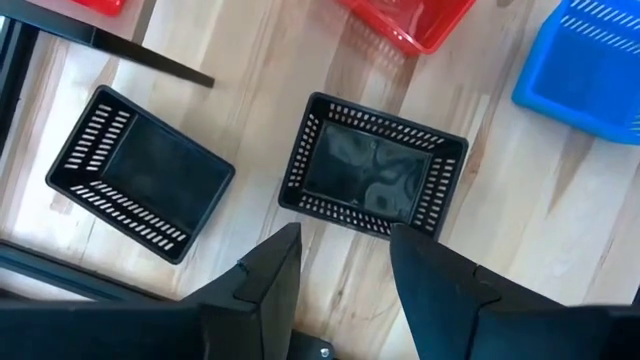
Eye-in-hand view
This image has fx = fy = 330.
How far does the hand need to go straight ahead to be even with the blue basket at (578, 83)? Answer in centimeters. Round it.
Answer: 27
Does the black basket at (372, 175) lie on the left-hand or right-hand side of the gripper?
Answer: right
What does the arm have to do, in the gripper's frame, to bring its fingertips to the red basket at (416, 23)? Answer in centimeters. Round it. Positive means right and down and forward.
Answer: (+9, -10, +30)
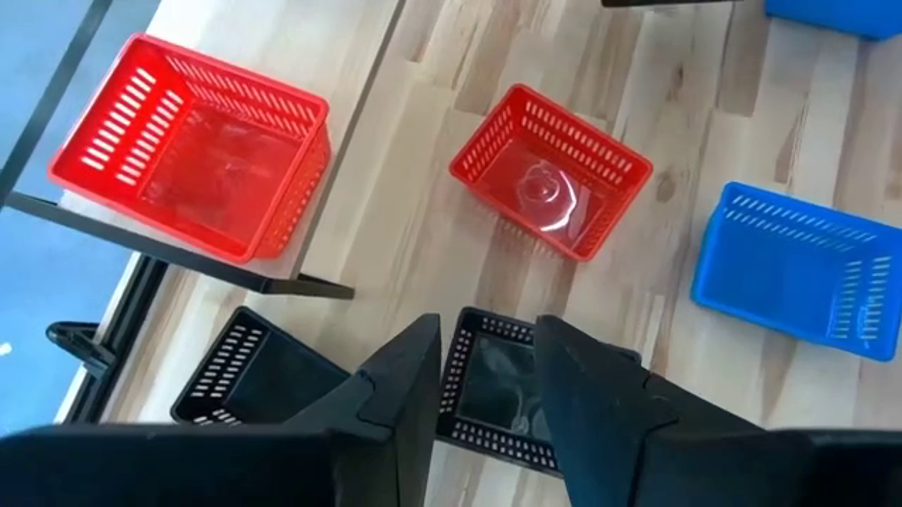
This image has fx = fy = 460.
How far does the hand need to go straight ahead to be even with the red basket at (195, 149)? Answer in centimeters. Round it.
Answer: 25
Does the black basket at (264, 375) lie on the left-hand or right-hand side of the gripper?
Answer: left
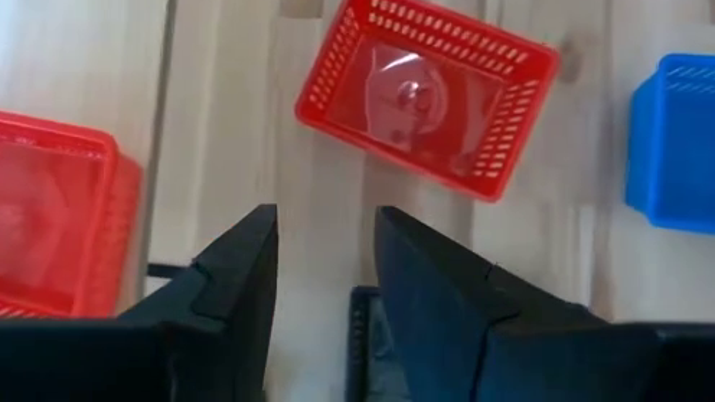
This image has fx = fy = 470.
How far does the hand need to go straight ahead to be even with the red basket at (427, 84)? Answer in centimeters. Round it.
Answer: 28
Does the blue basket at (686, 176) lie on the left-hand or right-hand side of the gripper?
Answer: right
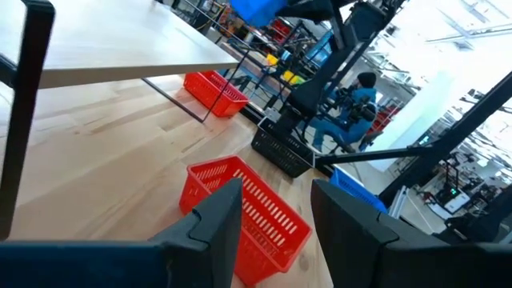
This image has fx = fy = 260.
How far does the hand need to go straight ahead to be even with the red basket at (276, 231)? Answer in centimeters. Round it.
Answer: 21
